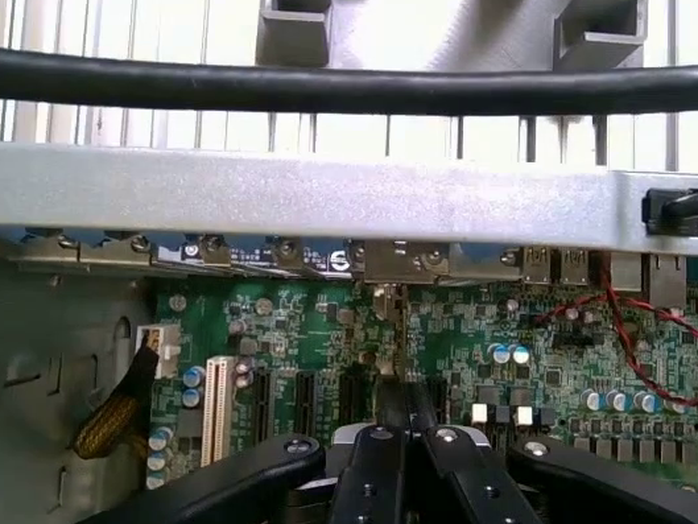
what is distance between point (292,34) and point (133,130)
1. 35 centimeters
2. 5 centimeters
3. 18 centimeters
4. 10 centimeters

4

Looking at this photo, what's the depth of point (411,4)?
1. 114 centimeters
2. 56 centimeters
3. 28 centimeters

3

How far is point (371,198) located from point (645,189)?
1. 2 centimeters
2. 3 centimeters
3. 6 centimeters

3

